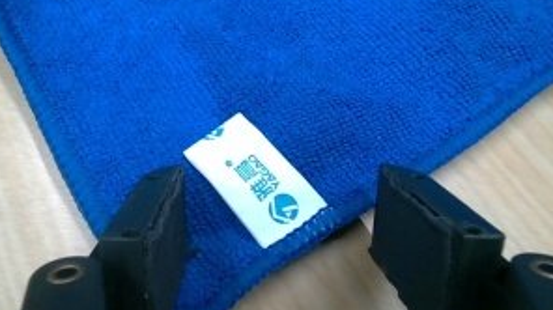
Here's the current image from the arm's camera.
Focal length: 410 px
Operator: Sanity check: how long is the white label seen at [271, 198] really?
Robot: Roughly 31 mm at its longest.
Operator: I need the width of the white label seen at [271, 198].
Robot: Probably around 17 mm.
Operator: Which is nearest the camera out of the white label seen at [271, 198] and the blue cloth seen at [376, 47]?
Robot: That would be the white label.
